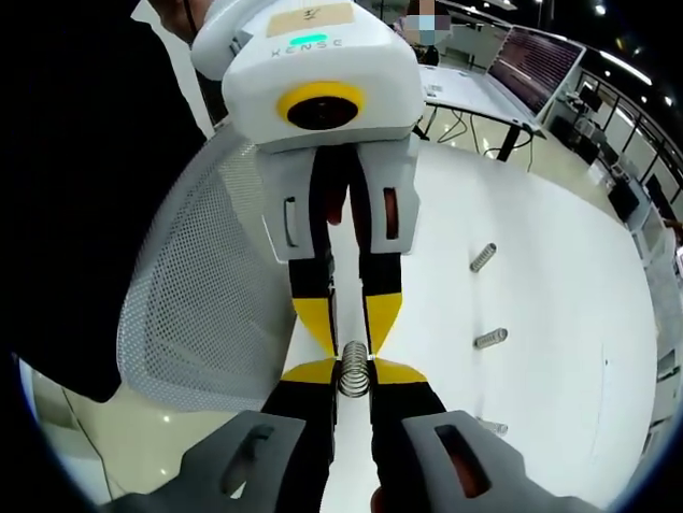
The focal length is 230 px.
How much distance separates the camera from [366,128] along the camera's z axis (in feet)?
0.27

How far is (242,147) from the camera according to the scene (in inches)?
10.06

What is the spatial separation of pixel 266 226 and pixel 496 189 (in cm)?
45.6

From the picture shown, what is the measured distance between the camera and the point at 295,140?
9.0cm

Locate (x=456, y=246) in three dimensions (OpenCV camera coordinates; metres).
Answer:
(0.169, -0.015, 0.306)

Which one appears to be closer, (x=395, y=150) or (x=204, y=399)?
(x=395, y=150)

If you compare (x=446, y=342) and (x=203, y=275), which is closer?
(x=203, y=275)

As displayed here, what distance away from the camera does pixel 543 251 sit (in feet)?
0.97

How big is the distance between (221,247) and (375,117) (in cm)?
22.7

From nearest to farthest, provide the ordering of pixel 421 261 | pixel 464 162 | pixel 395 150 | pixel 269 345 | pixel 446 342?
pixel 395 150 → pixel 446 342 → pixel 269 345 → pixel 421 261 → pixel 464 162

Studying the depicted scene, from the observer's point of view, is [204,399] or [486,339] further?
[486,339]

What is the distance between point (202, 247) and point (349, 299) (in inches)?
7.05

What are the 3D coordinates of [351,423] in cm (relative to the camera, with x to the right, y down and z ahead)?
(0.9, 17.8, 19.6)

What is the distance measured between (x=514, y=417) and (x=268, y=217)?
1.148 ft

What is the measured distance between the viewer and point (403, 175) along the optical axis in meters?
0.11

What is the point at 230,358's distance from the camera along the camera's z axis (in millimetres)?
200

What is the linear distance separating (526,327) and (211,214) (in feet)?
1.42

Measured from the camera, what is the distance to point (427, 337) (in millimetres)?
243

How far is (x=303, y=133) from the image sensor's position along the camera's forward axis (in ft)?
0.28

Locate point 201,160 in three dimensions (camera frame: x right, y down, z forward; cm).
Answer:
(-15.3, -10.5, 19.9)

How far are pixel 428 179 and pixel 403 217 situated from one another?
0.33m

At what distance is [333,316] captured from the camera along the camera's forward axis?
134 mm

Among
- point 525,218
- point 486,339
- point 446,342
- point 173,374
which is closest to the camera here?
point 173,374
